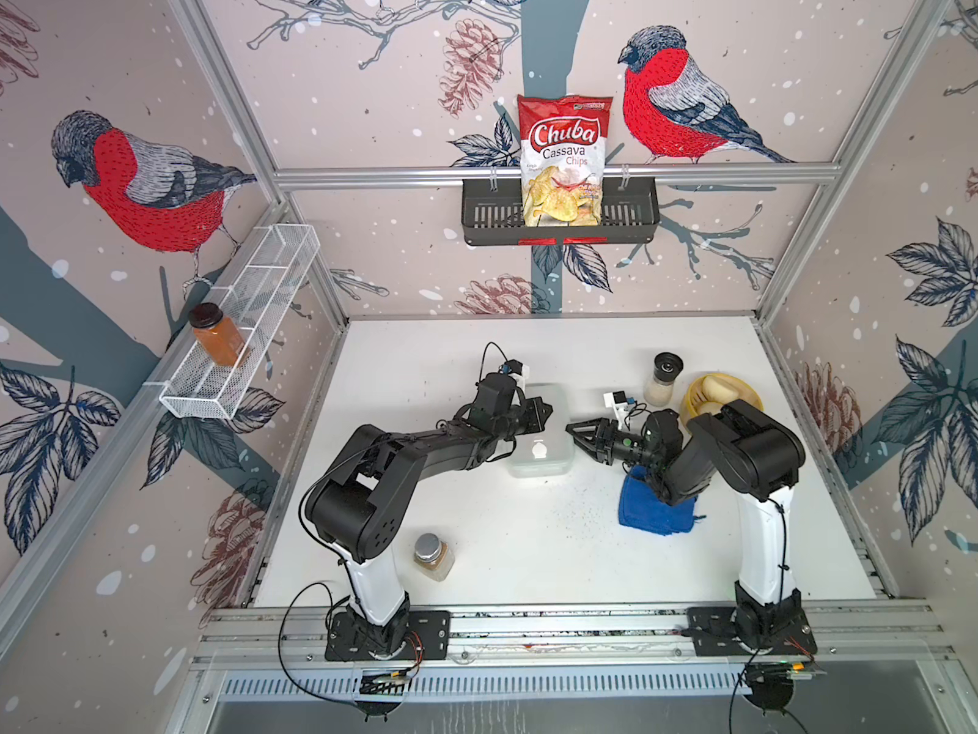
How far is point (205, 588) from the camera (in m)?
0.762
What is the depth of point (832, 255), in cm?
99.7
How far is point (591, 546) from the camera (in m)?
0.850
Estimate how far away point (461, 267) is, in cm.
117.2
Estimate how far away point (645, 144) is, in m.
0.944
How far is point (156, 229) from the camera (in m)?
0.683
